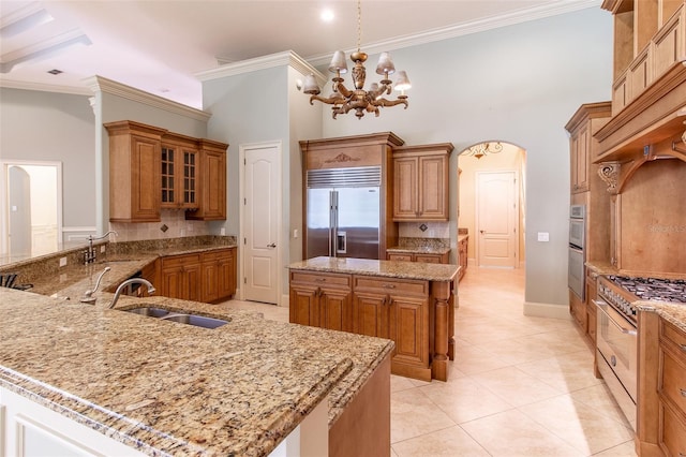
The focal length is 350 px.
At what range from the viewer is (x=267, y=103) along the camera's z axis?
5.40 meters

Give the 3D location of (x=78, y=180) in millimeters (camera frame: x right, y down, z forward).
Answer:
(-5068, -915, 6719)

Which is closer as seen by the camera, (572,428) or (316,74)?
(572,428)

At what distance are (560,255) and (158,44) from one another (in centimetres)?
665

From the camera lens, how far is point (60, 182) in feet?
21.6

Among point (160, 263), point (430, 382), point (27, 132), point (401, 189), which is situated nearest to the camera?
point (430, 382)

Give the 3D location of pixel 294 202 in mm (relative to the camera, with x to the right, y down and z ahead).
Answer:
(-750, -404, 5387)

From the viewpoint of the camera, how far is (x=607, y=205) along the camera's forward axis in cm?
360

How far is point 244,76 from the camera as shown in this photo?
5.57 meters

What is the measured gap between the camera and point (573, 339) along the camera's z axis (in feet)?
12.8

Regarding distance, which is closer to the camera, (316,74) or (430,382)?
(430,382)

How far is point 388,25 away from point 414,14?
0.42 m

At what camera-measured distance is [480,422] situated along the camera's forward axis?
2.39 m

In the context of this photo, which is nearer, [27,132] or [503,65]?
[503,65]

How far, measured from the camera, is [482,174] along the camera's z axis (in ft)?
30.5

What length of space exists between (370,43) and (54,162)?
20.1 ft

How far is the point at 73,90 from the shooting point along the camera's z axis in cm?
668

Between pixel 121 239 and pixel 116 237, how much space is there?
3.3 inches

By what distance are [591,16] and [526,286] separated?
3.58m

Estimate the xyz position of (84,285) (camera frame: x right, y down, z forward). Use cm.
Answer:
(-200, 44, 271)

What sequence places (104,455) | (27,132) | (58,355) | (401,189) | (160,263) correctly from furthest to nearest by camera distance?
(27,132)
(401,189)
(160,263)
(58,355)
(104,455)

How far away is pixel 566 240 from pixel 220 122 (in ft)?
18.1

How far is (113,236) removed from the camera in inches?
179
